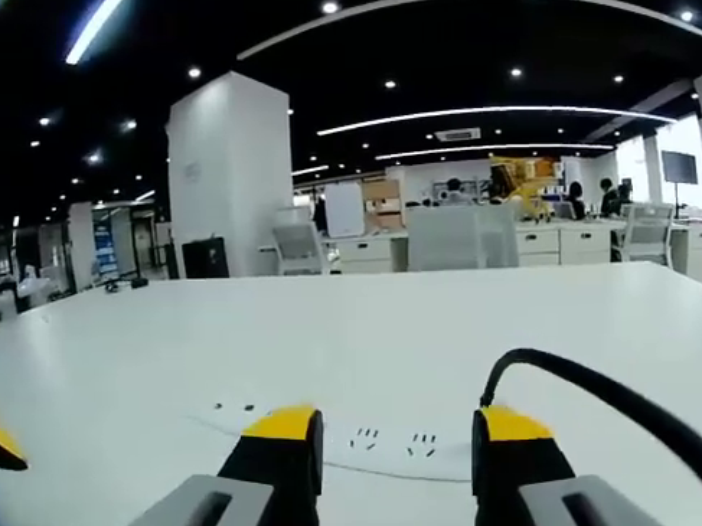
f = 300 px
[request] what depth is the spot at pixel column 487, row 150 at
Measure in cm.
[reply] 459.4cm.
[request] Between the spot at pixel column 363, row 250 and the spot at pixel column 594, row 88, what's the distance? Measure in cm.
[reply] 426.6cm.
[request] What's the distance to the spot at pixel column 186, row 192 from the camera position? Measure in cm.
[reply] 274.7cm.
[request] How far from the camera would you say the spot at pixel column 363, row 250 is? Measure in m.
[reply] 2.221m.
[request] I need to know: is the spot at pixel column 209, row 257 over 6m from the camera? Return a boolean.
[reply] False
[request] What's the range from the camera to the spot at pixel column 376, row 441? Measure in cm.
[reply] 19.2cm.
